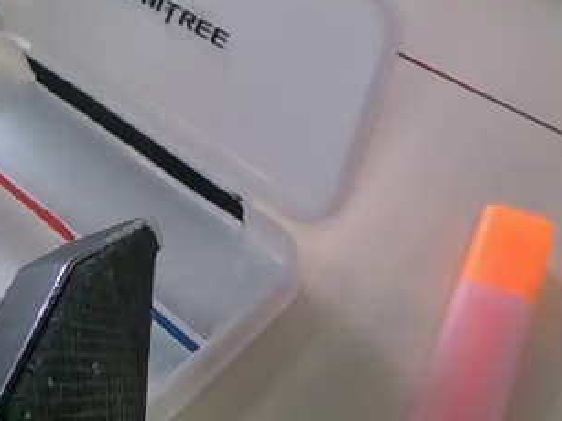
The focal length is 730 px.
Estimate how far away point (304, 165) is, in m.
0.229
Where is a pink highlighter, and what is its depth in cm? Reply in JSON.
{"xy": [473, 354], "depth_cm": 22.9}
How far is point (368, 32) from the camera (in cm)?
20.9
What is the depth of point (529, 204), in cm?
28.8
